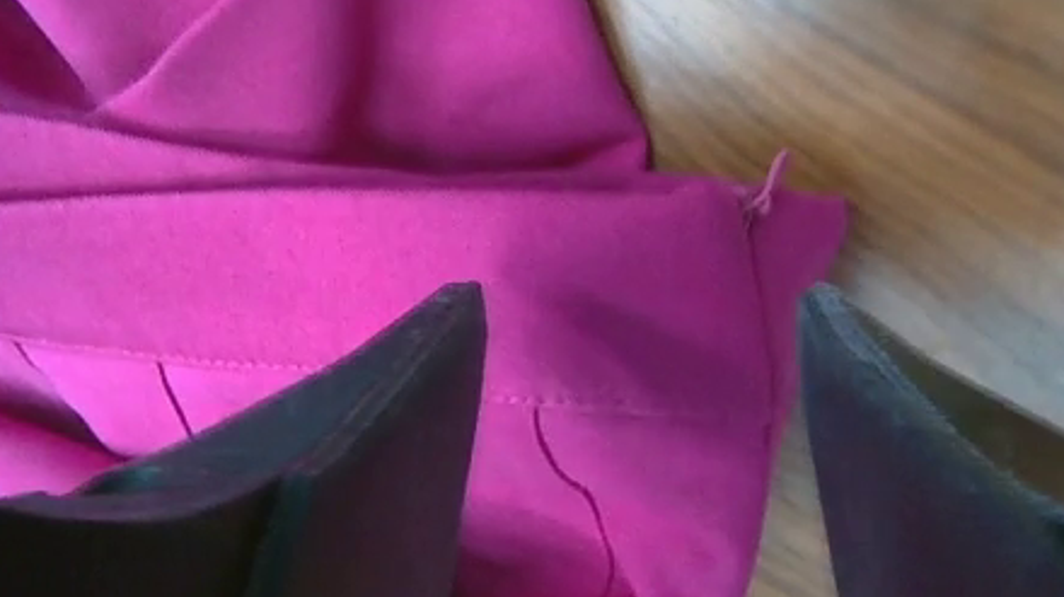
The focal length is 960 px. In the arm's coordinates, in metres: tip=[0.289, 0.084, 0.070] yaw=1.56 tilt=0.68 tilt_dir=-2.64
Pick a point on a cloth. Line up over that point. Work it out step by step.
Cloth: at (230, 64)
Where the gripper would land: (691, 246)
Offset right in the picture ≈ -0.093 m
Offset up in the picture ≈ 0.029 m
Picture right, in the arm's axes = (cos(yaw), sin(yaw)) = (cos(1.56), sin(1.56)) = (0.011, 1.000)
Picture up, in the arm's axes = (-sin(yaw), cos(yaw)) = (-1.000, 0.011)
Move = offset right × picture right + offset up × picture up = -0.093 × (0.011, 1.000) + 0.029 × (-1.000, 0.011) = (-0.030, -0.093) m
Target = tip + move = (0.289, 0.084) + (-0.030, -0.093) = (0.259, -0.009) m
Distance to move = √((-0.030)² + (-0.093)²) = 0.098 m
Lined up before moving (within 0.02 m)? 0.098 ≥ 0.02, so no
